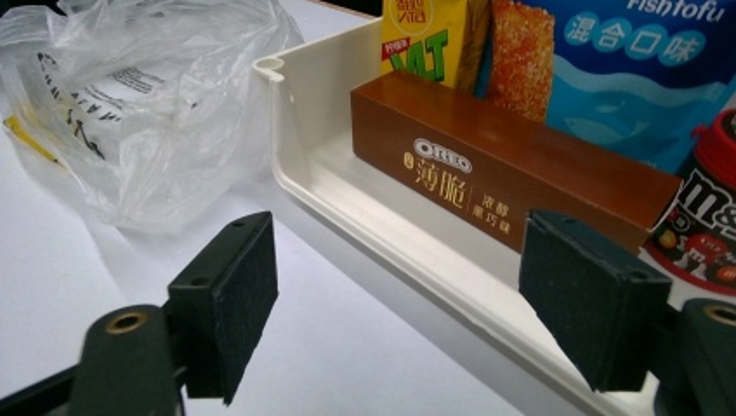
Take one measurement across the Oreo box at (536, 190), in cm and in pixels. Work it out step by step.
True size ≈ 18.3 cm
Edge pixels: (352, 118), (646, 233)
Size in the image = √((646 − 352)² + (233 − 118)²) = 316 px
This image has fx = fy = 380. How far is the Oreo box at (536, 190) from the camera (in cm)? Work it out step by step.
Distance = focal length × true size / size in the image = 380 × 18.3 / 316 = 22.0 cm
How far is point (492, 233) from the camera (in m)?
0.227
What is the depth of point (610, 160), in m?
0.196
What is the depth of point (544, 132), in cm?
21.5
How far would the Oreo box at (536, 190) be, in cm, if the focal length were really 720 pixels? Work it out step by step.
Distance = focal length × true size / size in the image = 720 × 18.3 / 316 = 41.7 cm
